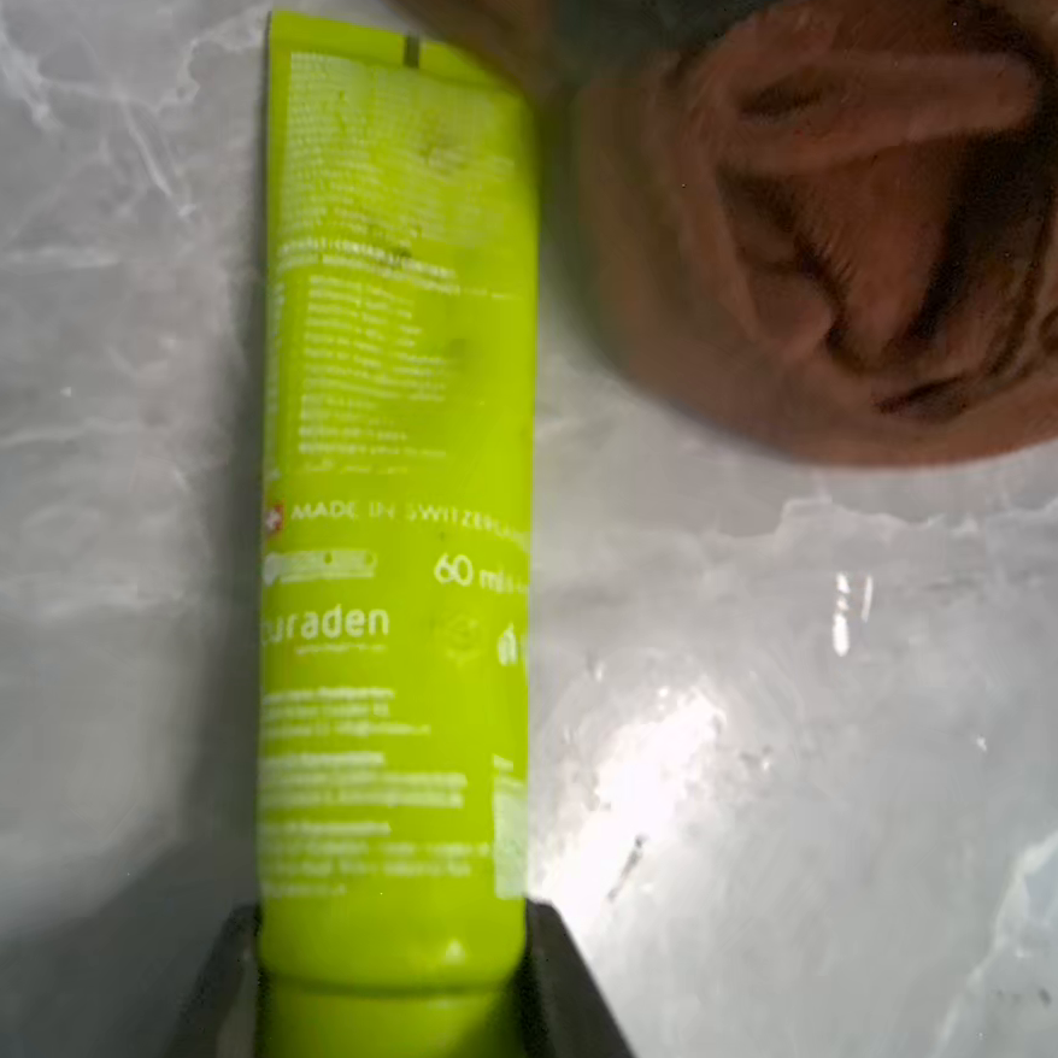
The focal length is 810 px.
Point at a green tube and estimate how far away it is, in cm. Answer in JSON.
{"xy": [401, 139], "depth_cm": 11.7}
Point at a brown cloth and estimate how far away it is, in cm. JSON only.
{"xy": [907, 264], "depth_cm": 12.8}
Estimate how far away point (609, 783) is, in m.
0.116
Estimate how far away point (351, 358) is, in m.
0.102
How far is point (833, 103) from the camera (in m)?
0.124
